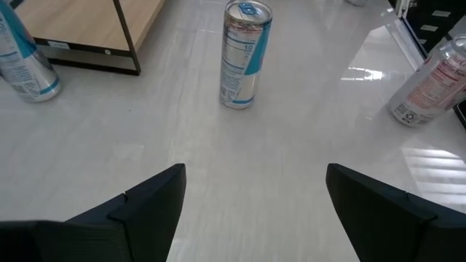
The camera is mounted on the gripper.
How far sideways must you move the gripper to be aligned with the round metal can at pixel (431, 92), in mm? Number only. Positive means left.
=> -267
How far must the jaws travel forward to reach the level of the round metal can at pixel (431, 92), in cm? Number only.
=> 23.5
